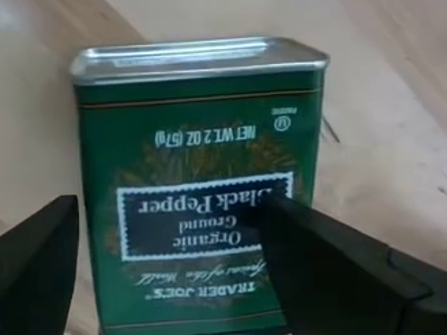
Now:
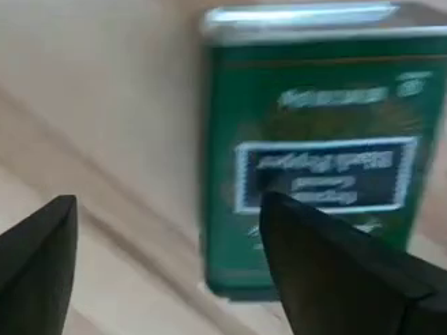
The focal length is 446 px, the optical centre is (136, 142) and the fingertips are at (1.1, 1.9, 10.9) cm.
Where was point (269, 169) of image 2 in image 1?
[150, 214]
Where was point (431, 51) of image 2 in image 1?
[295, 86]
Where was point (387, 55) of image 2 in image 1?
[255, 91]
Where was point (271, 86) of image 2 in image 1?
[143, 127]
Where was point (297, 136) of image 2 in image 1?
[175, 178]
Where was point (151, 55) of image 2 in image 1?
[33, 101]
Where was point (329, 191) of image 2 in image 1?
[212, 233]
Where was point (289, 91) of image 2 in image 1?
[161, 131]
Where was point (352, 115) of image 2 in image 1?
[226, 153]
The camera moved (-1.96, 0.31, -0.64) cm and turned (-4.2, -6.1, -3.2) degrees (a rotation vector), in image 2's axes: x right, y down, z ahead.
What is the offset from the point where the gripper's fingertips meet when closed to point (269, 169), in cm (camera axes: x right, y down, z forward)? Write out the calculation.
Same point in image 1: (150, 214)
Lens distortion: small
With the camera's turn undone = (150, 214) rotated by (4.2, 6.1, 3.2) degrees = (194, 183)
Parallax in x = 194 - 269 = -75 px
Pixels from centre = 194 - 136 = 58 px
Depth = (focal length · move right - pixels from centre · move ahead) / parallax = (446 · (-1.96) - 58 · (-0.64)) / (-75) = (-874.16 - (-37.12)) / (-75) = -837.04 / (-75) = 11.2 cm
Right of the camera = (x - centre x) · depth / focal length = (269 - 136) · 11.2 / 446 = 3.3 cm
Down from the camera = (y - centre y) · depth / focal length = (169 - 142) · 11.2 / 446 = 0.7 cm
Offset = (right, down, depth) - fingertips = (3.3, 0.7, 11.2) - (1.1, 1.9, 10.9) = (2.2, -1.2, 0.3) cm
Is that point where the fingertips would close? maybe
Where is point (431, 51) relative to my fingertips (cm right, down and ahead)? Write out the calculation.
Same point in image 1: (295, 86)
Lens distortion: small
With the camera's turn undone = (295, 86) rotated by (4.2, 6.1, 3.2) degrees = (357, 60)
Parallax in x = 357 - 431 = -74 px
Pixels from centre = 357 - 136 = 221 px
Depth = (focal length · move right - pixels from centre · move ahead) / parallax = (446 · (-1.96) - 221 · (-0.64)) / (-74) = (-874.16 - (-141.44)) / (-74) = -732.72 / (-74) = 9.9 cm
Right of the camera = (x - centre x) · depth / focal length = (431 - 136) · 9.9 / 446 = 6.5 cm
Down from the camera = (y - centre y) · depth / focal length = (51 - 142) · 9.9 / 446 = -2.0 cm
Offset = (right, down, depth) - fingertips = (6.5, -2.0, 9.9) - (1.1, 1.9, 10.9) = (5.4, -3.9, -1.0) cm
Is that point where the fingertips would close? no
